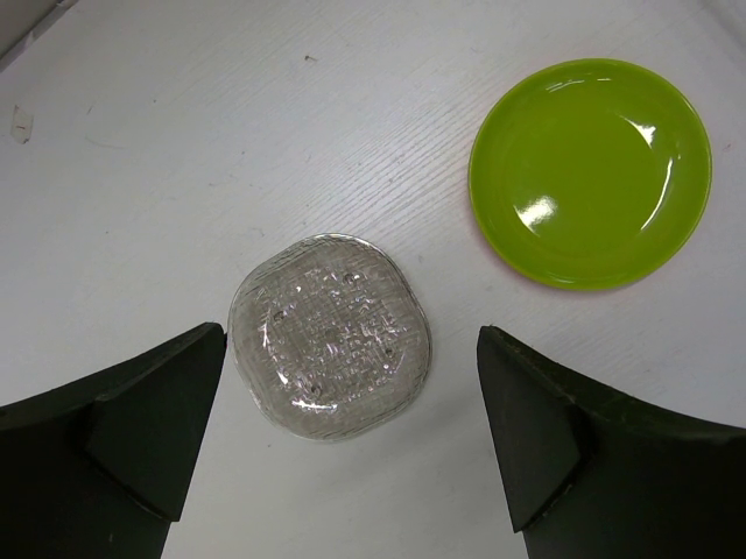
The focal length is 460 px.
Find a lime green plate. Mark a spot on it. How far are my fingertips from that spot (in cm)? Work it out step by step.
Where the fingertips would meet: pixel (347, 335), depth: about 14.9 cm
Lime green plate: pixel (591, 171), depth: about 31.0 cm
Forward = object depth - fingertip depth = 31.0 - 14.9 = 16.1 cm
Right of the fingertips: about 16.0 cm
Down from the fingertips: about -9.3 cm
Straight-line distance = sqrt(forward^2 + right^2 + down^2) = sqrt(16.1^2 + 16.0^2 + (-9.3)^2) = 24.5 cm
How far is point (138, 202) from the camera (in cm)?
37.8
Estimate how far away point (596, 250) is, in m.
0.311
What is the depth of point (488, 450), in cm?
33.5
